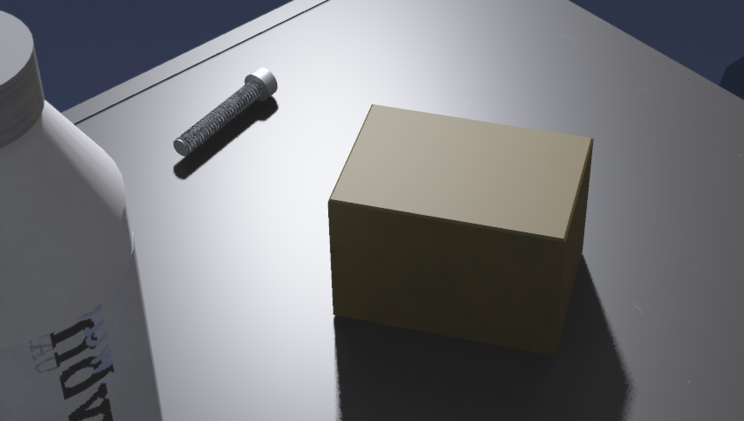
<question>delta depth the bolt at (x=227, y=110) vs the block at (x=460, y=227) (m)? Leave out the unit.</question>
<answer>0.09</answer>
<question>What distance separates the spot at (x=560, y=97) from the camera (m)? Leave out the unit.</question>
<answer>0.47</answer>
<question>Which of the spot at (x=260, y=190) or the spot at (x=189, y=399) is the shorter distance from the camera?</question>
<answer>spot at (x=189, y=399)</answer>
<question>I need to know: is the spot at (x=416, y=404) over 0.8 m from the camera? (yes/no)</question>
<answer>no</answer>
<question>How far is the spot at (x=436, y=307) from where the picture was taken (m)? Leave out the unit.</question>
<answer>0.39</answer>
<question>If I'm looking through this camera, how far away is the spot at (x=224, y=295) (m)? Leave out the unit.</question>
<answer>0.41</answer>
